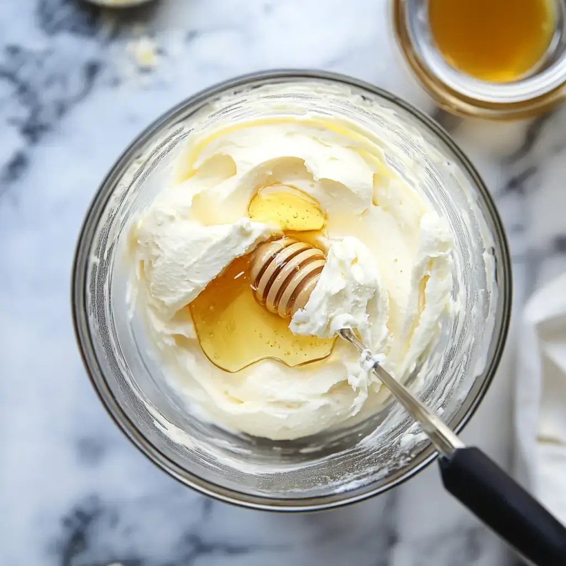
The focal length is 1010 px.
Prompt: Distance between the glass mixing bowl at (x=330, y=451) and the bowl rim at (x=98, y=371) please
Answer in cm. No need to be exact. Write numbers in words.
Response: Eleven centimetres

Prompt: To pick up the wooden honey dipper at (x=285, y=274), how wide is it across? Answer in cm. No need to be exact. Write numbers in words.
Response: Three centimetres

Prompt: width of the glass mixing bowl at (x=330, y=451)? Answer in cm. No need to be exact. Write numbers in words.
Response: Nineteen centimetres

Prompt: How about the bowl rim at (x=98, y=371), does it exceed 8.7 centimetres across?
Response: Yes

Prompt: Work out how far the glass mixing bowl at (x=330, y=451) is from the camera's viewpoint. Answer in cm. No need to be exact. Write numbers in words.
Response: Forty-six centimetres

